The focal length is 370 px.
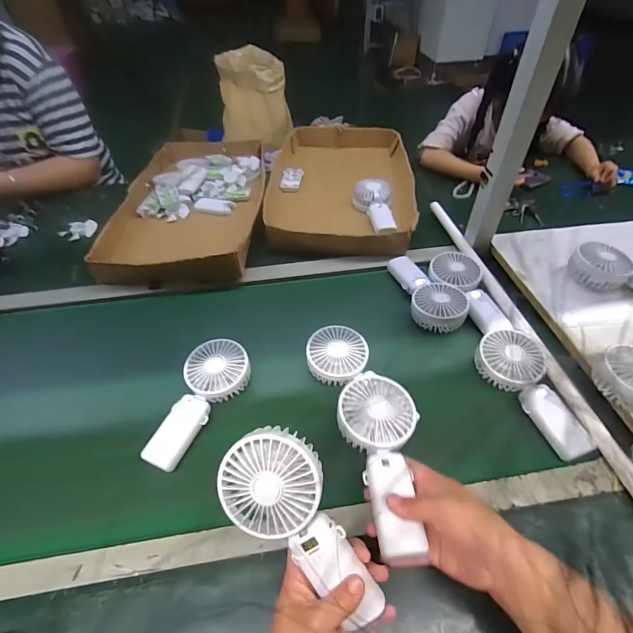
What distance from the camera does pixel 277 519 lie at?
1.009 feet

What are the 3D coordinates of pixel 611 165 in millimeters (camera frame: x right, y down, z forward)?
(654, -335, 812)

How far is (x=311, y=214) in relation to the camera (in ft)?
2.567

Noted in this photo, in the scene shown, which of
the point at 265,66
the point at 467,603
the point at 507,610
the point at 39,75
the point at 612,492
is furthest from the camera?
the point at 265,66

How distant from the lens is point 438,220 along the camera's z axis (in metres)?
0.774

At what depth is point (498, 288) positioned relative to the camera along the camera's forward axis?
2.023 feet

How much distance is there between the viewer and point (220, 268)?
658 mm

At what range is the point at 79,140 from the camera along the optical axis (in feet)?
2.925

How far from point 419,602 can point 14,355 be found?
836 mm

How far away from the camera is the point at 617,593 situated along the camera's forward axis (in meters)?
0.365

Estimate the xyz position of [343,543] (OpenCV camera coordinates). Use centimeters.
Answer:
(2.4, 19.7, 31.8)

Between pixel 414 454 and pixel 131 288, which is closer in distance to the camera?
pixel 414 454

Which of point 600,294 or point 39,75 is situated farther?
point 39,75

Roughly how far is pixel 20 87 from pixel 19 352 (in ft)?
1.942

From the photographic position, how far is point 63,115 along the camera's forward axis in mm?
881

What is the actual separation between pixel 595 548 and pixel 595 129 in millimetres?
1721

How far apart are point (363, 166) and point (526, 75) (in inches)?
20.19

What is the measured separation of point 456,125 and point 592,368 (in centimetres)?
69.5

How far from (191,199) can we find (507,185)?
0.653m

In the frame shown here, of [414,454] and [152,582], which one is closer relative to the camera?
[152,582]

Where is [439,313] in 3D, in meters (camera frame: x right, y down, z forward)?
(0.190, -0.005, 0.568)

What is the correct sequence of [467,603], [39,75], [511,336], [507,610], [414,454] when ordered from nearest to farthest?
[507,610], [467,603], [511,336], [414,454], [39,75]

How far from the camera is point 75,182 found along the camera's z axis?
2.968 feet
